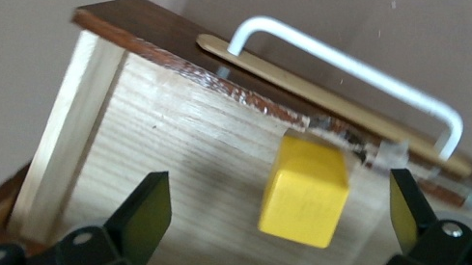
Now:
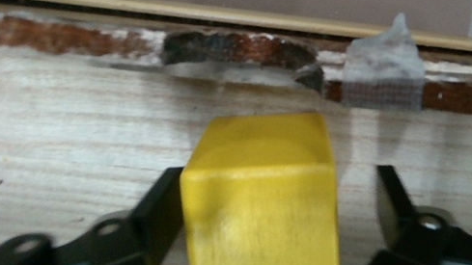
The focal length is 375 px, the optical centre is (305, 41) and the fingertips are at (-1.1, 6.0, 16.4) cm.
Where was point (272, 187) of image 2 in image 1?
[318, 189]
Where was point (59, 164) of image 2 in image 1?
[190, 129]
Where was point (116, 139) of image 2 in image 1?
[226, 127]
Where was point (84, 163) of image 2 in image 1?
[203, 133]
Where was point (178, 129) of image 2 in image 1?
[262, 134]
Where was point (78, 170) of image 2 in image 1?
[199, 135]
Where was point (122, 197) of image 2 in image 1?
[216, 158]
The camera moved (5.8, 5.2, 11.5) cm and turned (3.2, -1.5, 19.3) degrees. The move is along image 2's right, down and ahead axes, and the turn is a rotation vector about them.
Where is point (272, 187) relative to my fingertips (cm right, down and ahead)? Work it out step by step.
Same point in image 1: (318, 189)
Lens distortion: small
Corrected for the turn = (318, 189) rotated by (-3.2, 1.5, -19.3) degrees = (381, 199)
Disparity in x = 381 − 272 = 109 px
Pixels from centre = 381 − 305 = 76 px
Depth = (focal length × move right − pixels from centre × move ahead) / disparity = (375 × 5.8 − 76 × 11.5) / 109 = (2175 − 874) / 109 = 1301 / 109 = 11.9 cm
Right of the camera = (x − centre x) × depth / focal length = (272 − 305) × 11.9 / 375 = -1.0 cm
Down from the camera = (y − centre y) × depth / focal length = (187 − 41) × 11.9 / 375 = 4.6 cm
Offset = (right, down, depth) − fingertips = (-1.0, 4.6, 11.9) − (-1.1, 6.0, 16.4) = (0.1, -1.4, -4.5) cm
Between the fingers? maybe
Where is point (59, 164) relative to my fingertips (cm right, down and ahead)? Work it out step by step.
Same point in image 1: (190, 129)
Lens distortion: small
Corrected for the turn = (190, 129) rotated by (-3.2, 1.5, -19.3) degrees = (238, 182)
Disparity in x = 238 − 59 = 179 px
Pixels from centre = 238 − 305 = -67 px
Depth = (focal length × move right − pixels from centre × move ahead) / disparity = (375 × 5.8 − (-67) × 11.5) / 179 = (2175 − (-770.5)) / 179 = 2945.5 / 179 = 16.5 cm
Right of the camera ≈ -11.0 cm
Down from the camera ≈ 5.5 cm
Offset = (right, down, depth) − fingertips = (-11.0, 5.5, 16.5) − (-1.1, 6.0, 16.4) = (-9.9, -0.5, 0.1) cm
Between the fingers? no
